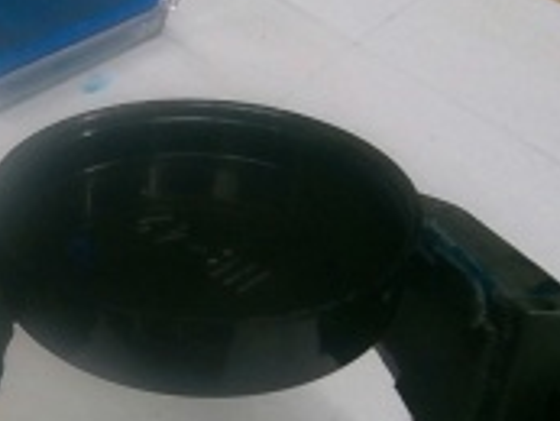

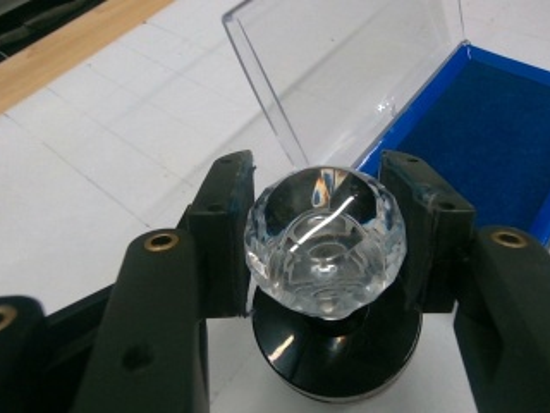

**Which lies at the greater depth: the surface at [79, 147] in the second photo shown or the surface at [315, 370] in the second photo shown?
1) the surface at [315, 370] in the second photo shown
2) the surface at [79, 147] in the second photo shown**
2

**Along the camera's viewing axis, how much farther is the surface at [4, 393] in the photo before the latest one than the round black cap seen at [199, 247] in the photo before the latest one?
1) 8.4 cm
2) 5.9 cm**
2

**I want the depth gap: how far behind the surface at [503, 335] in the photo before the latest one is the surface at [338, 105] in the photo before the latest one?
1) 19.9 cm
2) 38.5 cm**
1

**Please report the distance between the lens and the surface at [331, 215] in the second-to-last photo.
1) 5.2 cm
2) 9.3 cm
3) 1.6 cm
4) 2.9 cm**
2

